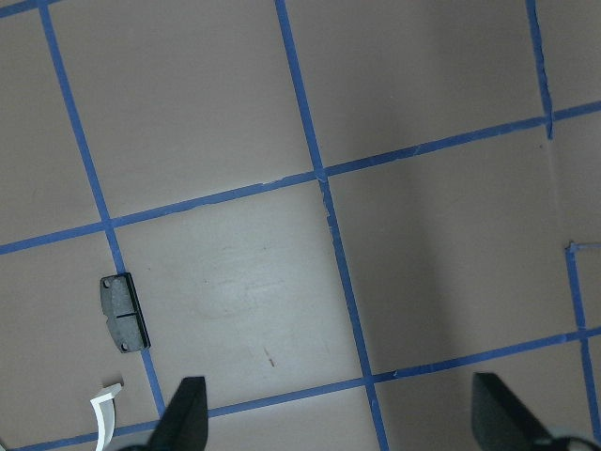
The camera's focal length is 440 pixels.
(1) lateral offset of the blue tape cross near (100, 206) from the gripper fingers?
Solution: 23.5 centimetres to the left to line up with the blue tape cross near (100, 206).
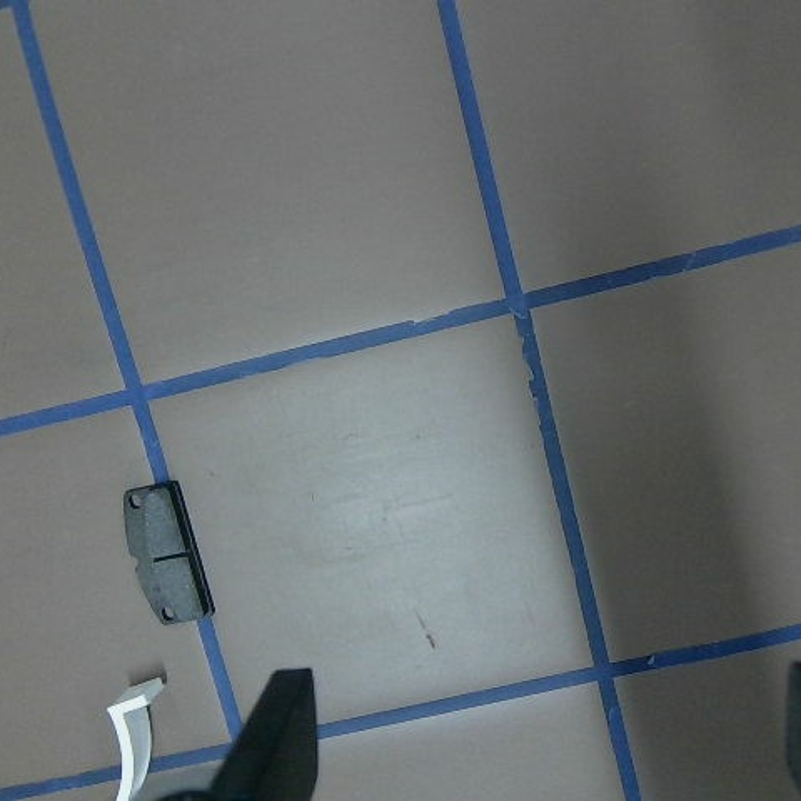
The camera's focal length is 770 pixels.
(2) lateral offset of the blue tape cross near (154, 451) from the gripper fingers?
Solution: 22.0 centimetres to the left to line up with the blue tape cross near (154, 451).
